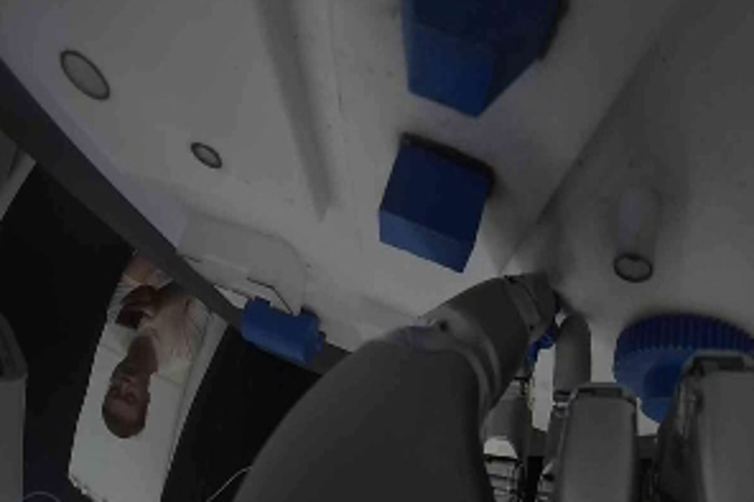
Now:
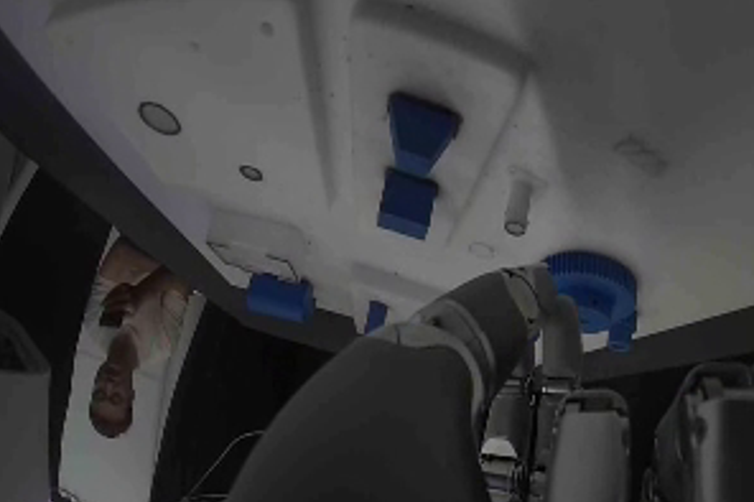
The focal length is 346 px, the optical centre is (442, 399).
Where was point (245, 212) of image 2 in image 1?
[225, 218]
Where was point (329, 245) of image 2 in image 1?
[332, 271]
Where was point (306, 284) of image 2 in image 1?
[310, 315]
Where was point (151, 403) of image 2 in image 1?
[168, 408]
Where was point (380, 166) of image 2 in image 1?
[390, 130]
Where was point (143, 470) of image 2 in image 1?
[155, 475]
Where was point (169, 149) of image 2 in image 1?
[112, 123]
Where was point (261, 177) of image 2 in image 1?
[220, 162]
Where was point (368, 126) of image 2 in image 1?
[361, 36]
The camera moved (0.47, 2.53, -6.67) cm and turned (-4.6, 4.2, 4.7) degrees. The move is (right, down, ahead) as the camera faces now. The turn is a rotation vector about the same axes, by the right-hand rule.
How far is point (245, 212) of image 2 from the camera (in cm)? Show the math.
Same point in image 1: (225, 218)
Lens distortion: too large to triangulate
Depth ≈ 20.2 cm
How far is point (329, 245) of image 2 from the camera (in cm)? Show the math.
Same point in image 1: (332, 271)
Lens distortion: too large to triangulate
Depth ≈ 23.1 cm
